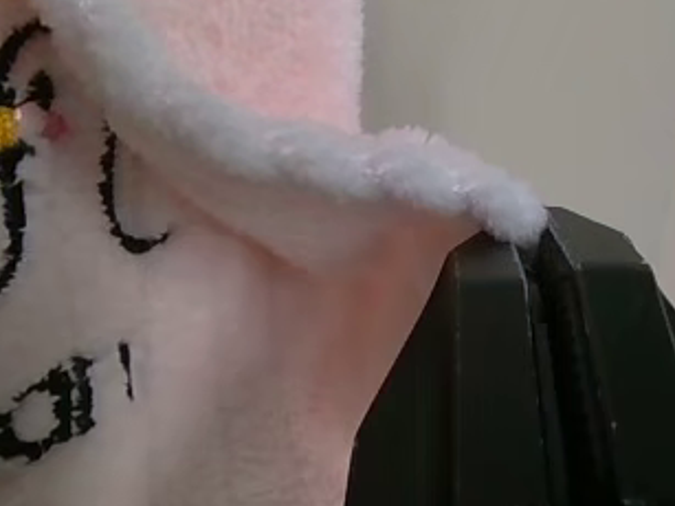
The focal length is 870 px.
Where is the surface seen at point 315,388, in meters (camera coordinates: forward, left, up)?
(0.115, 0.002, -0.017)

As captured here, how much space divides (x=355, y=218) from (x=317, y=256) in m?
0.010

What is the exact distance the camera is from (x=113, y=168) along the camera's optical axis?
9.3cm

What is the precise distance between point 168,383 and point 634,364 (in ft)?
0.191

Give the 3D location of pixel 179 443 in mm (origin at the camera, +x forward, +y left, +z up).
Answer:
(108, 18, -22)

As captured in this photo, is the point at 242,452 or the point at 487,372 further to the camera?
the point at 242,452

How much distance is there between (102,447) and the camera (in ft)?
0.332

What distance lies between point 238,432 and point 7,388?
3.0cm

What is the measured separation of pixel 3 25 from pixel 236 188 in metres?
0.027

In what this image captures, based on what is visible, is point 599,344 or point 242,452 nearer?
point 599,344

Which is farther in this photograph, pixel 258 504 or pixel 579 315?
pixel 258 504

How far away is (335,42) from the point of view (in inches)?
4.26

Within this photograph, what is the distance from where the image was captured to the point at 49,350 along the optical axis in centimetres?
9.3

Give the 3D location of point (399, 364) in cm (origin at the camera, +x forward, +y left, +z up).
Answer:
(7.4, -0.5, -0.9)

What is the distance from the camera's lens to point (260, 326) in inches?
4.27

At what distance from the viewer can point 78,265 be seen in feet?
0.307

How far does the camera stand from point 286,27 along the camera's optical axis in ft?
0.328

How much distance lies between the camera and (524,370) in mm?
68

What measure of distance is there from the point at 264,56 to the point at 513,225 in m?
0.035

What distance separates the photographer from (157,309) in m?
0.101
